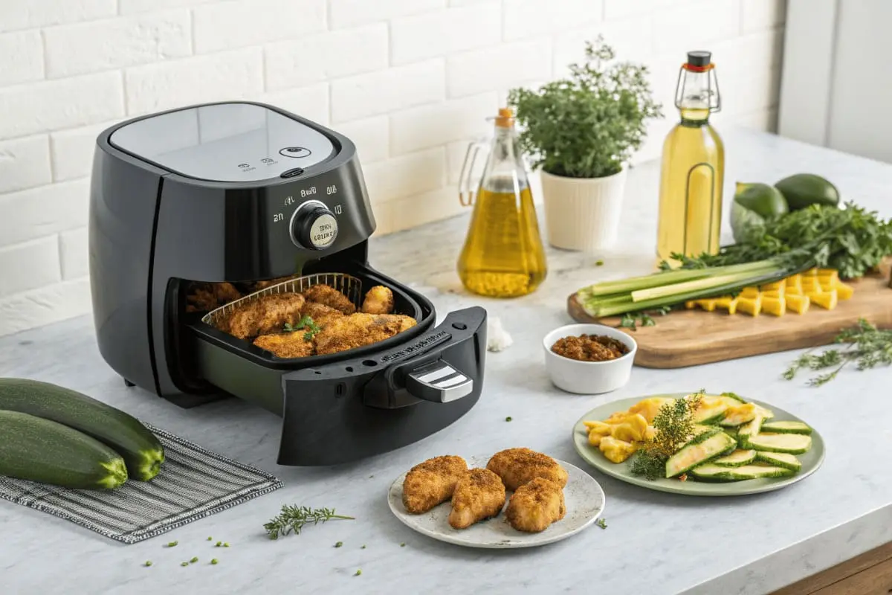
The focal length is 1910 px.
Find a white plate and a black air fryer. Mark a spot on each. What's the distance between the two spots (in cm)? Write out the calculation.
White plate: at (499, 528), depth: about 181.3 cm
Black air fryer: at (255, 236), depth: about 192.2 cm
Offset across the image: about 37.2 cm
Depth offset = 192.2 - 181.3 = 10.9 cm
Distance = sqrt(offset across the image^2 + depth offset^2) = sqrt(37.2^2 + 10.9^2) = 38.8 cm
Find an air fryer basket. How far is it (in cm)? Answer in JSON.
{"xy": [267, 367], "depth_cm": 191.0}
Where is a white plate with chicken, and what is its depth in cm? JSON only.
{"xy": [496, 499], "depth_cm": 182.6}
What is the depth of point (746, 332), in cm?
221.3
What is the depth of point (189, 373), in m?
2.024
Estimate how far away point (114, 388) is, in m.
2.134
